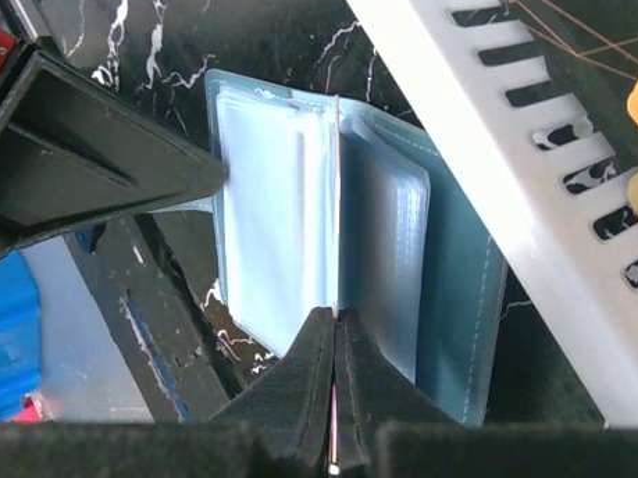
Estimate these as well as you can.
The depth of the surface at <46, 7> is 14.4 inches.
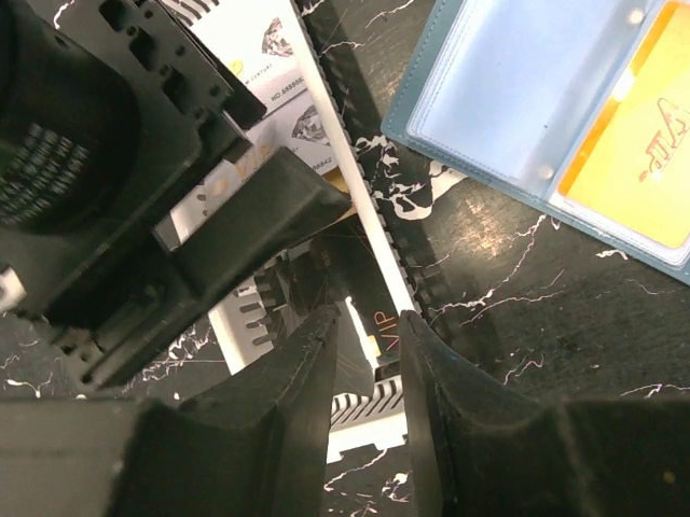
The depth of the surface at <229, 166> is 10.2 inches.
